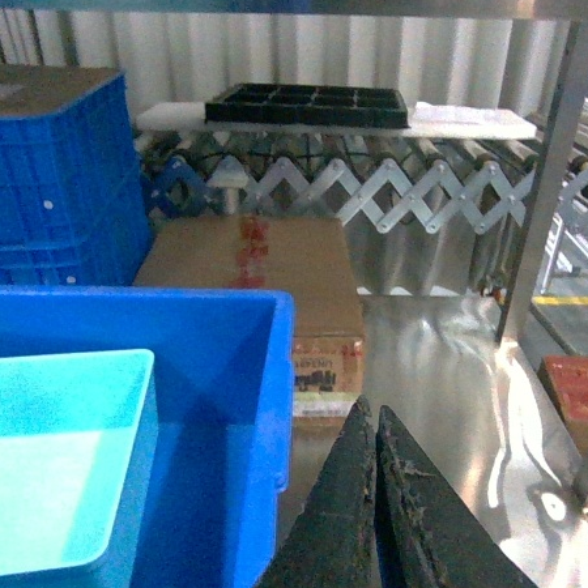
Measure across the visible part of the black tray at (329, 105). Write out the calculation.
Actual span ~ 47.2 cm
Endpoints: (212, 101), (405, 109)
Span in pixels = sqrt((405 - 212)**2 + (109 - 101)**2) = 193 px
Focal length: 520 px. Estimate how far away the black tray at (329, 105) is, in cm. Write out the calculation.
Depth = focal length * actual span / span in pixels = 520 * 47.2 / 193 = 127.2 cm
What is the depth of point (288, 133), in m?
1.260
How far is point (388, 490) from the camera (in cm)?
7.6
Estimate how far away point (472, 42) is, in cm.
165.5
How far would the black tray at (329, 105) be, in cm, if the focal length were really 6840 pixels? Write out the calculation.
Depth = focal length * actual span / span in pixels = 6840 * 47.2 / 193 = 1672.8 cm
